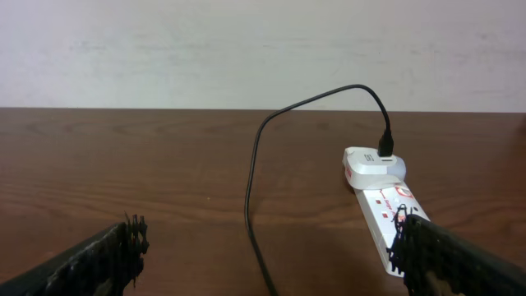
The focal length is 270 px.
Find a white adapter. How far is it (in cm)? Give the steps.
Pixel: (375, 173)
Edge pixels: (365, 216), (413, 195)
Size in the image = sqrt((413 - 365)^2 + (216 - 195)^2) = 52 px
Real size ≈ 6.2 cm
Depth = focal length * real size / size in the image = 270 * 6.2 / 52 = 32.2 cm
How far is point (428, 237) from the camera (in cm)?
7.7
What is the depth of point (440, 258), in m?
0.070
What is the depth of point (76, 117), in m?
0.611
